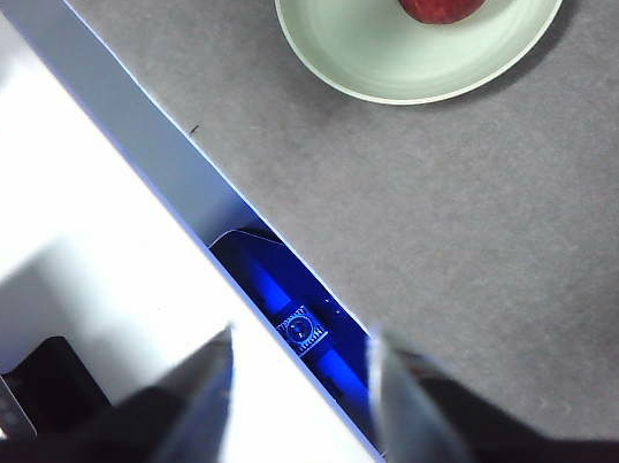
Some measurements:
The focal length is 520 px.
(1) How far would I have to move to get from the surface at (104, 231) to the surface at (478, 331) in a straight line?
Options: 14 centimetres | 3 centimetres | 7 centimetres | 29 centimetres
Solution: 29 centimetres
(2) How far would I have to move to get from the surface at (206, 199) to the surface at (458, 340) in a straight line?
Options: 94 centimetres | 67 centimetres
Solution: 94 centimetres
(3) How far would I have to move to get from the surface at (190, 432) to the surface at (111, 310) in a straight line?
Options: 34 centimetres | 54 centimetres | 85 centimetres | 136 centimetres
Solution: 34 centimetres
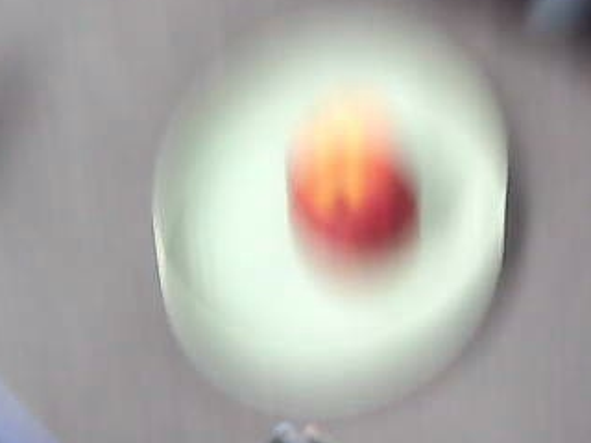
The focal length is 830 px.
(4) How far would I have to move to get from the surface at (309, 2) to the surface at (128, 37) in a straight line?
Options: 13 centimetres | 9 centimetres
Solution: 13 centimetres
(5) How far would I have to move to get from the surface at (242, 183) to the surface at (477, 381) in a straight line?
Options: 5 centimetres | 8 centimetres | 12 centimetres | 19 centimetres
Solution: 19 centimetres
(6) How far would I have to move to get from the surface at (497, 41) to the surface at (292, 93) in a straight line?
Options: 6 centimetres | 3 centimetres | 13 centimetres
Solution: 13 centimetres
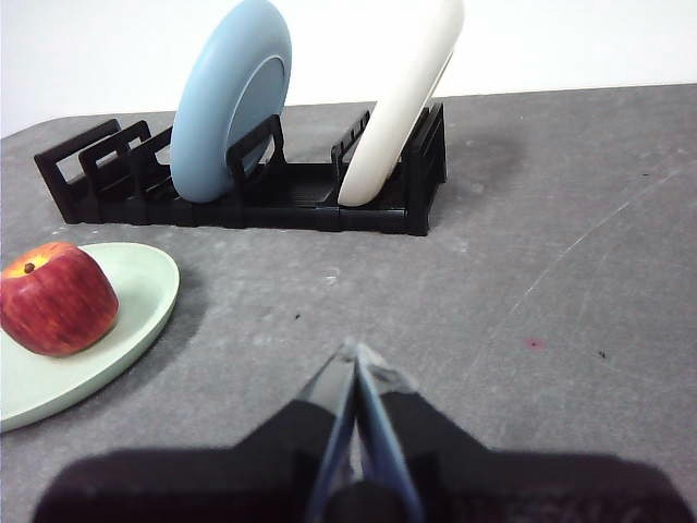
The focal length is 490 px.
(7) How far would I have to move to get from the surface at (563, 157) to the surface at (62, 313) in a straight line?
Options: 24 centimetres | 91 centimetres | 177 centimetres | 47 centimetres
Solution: 47 centimetres
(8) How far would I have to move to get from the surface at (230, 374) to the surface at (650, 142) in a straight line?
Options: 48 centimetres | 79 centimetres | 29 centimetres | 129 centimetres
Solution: 48 centimetres
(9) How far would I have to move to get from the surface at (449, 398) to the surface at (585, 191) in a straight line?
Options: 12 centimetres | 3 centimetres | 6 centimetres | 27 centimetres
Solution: 27 centimetres
